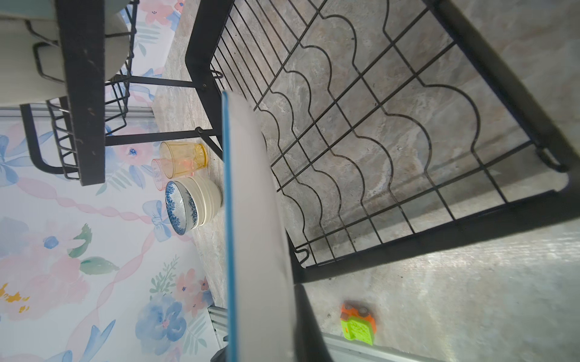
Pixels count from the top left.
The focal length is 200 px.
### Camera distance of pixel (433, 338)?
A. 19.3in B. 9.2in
B

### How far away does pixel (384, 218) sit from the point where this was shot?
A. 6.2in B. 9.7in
B

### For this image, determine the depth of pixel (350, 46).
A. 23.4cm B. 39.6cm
A

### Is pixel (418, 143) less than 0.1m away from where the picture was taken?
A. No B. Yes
A

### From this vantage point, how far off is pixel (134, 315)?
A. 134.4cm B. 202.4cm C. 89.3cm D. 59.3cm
D

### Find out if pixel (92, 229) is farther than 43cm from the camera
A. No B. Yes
B

